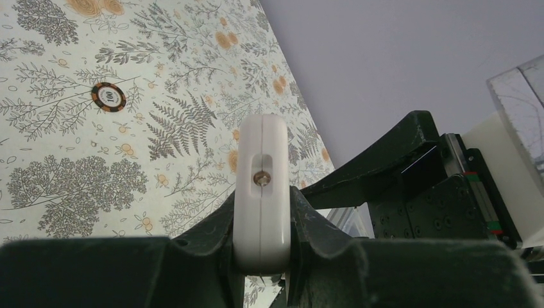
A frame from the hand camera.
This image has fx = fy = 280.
### How much farther than the remote control @ (x=260, y=154) is the point at (x=354, y=76) from the camera? No need to be exact. Say it as you would aloud.
sixty-four centimetres

### Is the point at (x=283, y=91) further away from the camera than the poker chip @ (x=107, y=96)? Answer yes or no.
yes

### Estimate the true distance between the poker chip @ (x=107, y=96) and the remote control @ (x=260, y=154). No need to be exact. Say it as you would aloud.
thirty-three centimetres

### Work out how far the point at (x=58, y=231) is from the point at (x=20, y=216). No need to be exact. Say it as you would aloud.
three centimetres

### Tell me the distance between the camera and the point at (x=509, y=146). No need to be exact. Say it as you would aloud.
twelve centimetres

### I need the depth offset of the point at (x=338, y=82) relative to the point at (x=58, y=231), please. No need to be exact. Say it as you would aloud.
forty-nine centimetres

### Which is the closer of the two, the point at (x=20, y=216) or the point at (x=165, y=108)?
the point at (x=20, y=216)

